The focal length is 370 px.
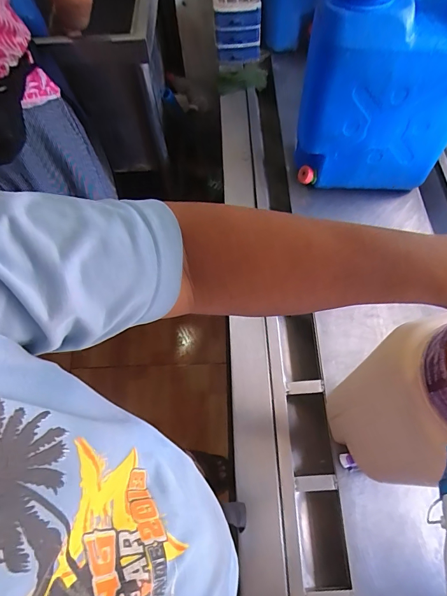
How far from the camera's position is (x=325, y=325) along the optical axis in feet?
2.59

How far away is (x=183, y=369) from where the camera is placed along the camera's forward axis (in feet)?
4.73

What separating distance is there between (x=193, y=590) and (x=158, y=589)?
0.127ft

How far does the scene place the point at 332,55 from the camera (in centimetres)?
64.9

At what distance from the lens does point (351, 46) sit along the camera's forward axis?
0.64m

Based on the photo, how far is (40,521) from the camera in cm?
18.7

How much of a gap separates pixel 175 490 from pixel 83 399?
12.8 centimetres

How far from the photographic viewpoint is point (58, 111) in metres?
0.90

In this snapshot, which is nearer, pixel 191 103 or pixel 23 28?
pixel 23 28

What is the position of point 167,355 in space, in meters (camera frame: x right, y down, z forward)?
(-0.229, 0.243, 1.520)

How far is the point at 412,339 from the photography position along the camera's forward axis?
13.85 inches

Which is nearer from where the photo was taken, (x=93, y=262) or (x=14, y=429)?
(x=14, y=429)

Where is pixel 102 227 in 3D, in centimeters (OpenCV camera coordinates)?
(-7.4, -4.3, 23.1)

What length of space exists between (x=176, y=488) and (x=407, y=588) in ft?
1.67

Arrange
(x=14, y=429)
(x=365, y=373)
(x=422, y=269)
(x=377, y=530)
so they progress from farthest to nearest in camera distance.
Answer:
(x=377, y=530), (x=365, y=373), (x=422, y=269), (x=14, y=429)

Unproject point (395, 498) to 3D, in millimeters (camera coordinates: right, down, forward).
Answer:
(310, 362, 629)

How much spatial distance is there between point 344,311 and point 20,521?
713mm

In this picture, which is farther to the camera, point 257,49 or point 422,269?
point 257,49

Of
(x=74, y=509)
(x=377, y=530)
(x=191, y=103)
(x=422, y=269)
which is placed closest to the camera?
(x=74, y=509)

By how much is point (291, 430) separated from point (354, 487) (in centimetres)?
14.9

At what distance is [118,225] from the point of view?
0.781 ft

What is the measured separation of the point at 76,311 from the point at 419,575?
27.71 inches

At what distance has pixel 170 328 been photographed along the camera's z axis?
146.6 centimetres
